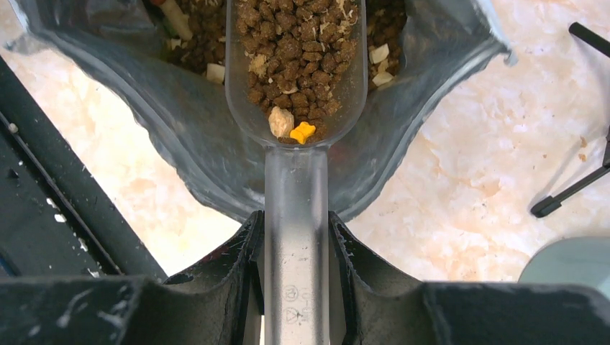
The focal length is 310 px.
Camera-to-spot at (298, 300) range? 4.2 in from the camera.
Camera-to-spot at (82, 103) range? 11.4 in from the camera.
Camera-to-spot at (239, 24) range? 4.9 in from the camera.
